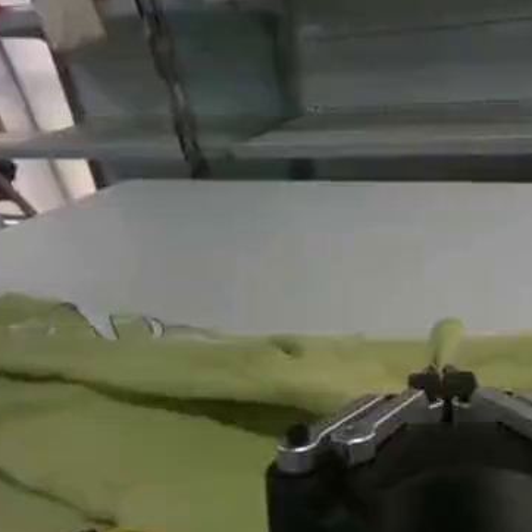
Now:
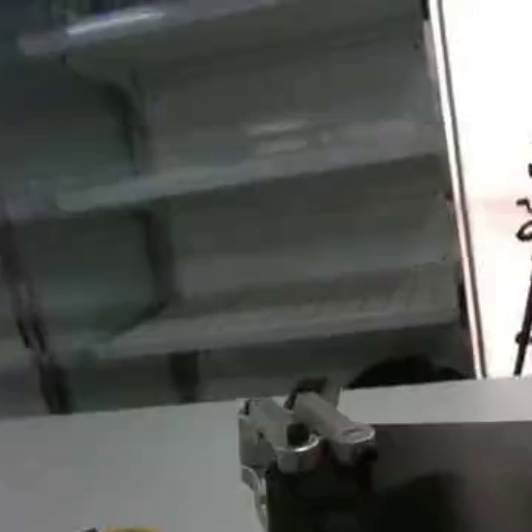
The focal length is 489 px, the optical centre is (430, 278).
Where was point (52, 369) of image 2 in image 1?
[200, 162]
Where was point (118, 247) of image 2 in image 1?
[250, 53]
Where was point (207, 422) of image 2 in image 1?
[358, 196]
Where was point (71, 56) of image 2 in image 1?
out of view
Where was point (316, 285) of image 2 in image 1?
[438, 111]
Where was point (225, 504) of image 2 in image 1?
[388, 251]
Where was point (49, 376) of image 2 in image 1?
[197, 168]
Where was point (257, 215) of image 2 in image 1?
[384, 30]
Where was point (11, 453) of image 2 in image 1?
[192, 203]
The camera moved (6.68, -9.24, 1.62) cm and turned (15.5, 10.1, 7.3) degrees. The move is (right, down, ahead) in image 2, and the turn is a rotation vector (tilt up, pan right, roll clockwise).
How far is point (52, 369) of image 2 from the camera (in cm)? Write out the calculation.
Same point in image 1: (200, 162)
Lens distortion: too large to triangulate
Depth by eye ≈ 108.9 cm
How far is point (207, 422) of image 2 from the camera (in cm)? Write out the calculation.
Same point in image 1: (358, 196)
Lens distortion: small
With the camera's turn undone = (358, 196) rotated by (-15.5, -10.1, -7.3) degrees = (265, 344)
Disparity in y = 344 - 422 = -78 px
Pixels from centre = 344 - 278 = 66 px
Depth = (focal length · move down - pixels from centre · move ahead) / disparity = (489 · (-9.24) - 66 · 1.62) / (-78) = (-4518.36 - 106.92) / (-78) = -4625.28 / (-78) = 59.3 cm
